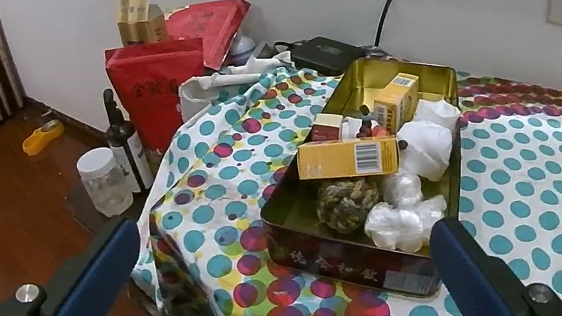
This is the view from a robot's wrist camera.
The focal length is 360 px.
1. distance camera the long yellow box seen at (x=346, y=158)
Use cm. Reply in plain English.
Somewhere near 29.4 centimeters.
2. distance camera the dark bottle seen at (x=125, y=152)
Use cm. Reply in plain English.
Somewhere near 55.1 centimeters.
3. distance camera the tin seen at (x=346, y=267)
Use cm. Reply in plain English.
Somewhere near 25.4 centimeters.
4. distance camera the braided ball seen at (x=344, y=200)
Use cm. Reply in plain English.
Somewhere near 28.6 centimeters.
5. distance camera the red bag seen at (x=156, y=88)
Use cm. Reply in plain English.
Somewhere near 54.8 centimeters.
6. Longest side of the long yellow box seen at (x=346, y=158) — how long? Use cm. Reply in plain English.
close to 8.6 centimeters
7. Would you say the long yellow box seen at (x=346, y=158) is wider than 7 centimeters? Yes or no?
no
